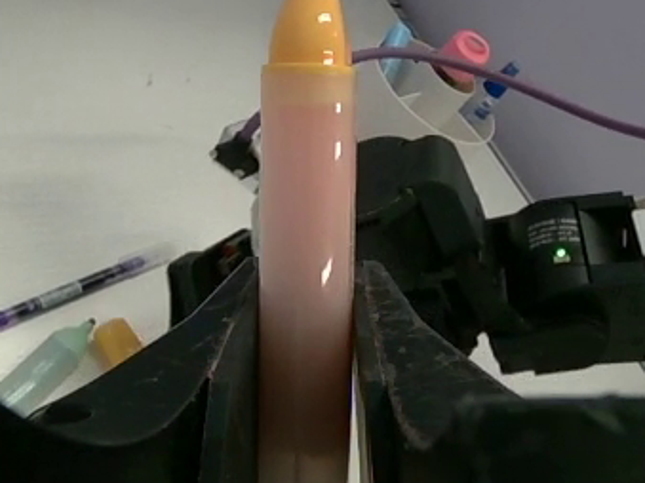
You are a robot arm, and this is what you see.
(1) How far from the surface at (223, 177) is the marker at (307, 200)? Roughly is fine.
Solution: ~0.53 meters
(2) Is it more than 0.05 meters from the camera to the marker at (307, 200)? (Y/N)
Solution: Y
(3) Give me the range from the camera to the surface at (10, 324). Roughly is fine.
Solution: ~0.45 meters
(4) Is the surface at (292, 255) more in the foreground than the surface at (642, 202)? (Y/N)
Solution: Y
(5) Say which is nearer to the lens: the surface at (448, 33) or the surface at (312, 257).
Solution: The surface at (312, 257)
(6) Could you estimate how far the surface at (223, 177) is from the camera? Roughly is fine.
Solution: ~0.63 meters
